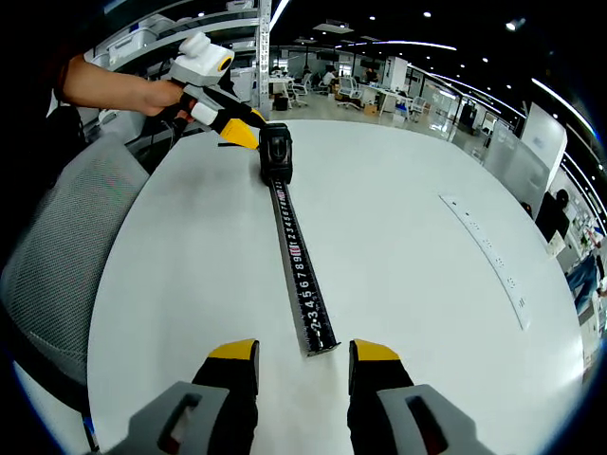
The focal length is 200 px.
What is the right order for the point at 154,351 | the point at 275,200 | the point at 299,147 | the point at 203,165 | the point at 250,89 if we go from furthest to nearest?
the point at 250,89
the point at 299,147
the point at 203,165
the point at 275,200
the point at 154,351

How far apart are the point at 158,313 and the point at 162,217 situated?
0.493ft

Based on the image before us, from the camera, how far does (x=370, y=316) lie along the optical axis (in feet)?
0.557

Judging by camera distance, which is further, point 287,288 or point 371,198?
point 371,198

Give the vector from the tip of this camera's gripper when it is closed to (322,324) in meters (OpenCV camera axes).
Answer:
(0.011, 0.006, 0.028)

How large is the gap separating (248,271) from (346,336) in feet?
0.370

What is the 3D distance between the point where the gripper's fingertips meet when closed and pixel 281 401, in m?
0.068

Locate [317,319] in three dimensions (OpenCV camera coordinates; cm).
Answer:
(1.0, 6.4, 15.6)

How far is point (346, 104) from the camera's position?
3.762m

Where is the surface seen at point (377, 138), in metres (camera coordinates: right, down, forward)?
(0.195, -0.277, 0.462)

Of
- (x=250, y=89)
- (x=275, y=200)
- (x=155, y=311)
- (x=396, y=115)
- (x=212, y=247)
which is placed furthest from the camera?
(x=396, y=115)

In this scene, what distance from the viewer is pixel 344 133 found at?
0.481m

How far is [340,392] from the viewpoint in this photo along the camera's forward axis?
0.415 feet

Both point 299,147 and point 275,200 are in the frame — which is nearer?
point 275,200

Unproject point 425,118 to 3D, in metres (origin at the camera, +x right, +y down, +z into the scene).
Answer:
(2.870, -2.941, 3.480)

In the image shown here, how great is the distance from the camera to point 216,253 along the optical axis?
0.205 meters

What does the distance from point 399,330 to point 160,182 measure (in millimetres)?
455

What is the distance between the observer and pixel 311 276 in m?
0.187

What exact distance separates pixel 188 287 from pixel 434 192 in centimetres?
40.2

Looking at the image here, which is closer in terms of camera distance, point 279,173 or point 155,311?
point 155,311

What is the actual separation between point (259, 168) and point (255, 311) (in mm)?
250

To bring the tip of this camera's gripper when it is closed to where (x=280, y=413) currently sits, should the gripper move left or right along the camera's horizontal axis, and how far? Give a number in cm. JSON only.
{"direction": "left", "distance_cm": 2.3}

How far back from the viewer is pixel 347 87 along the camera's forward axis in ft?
11.649

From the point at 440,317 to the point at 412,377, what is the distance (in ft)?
0.238

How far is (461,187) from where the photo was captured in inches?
13.12

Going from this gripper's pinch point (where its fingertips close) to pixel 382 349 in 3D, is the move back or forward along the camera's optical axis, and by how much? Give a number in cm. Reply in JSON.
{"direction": "back", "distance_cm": 4.0}

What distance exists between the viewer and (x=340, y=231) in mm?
233
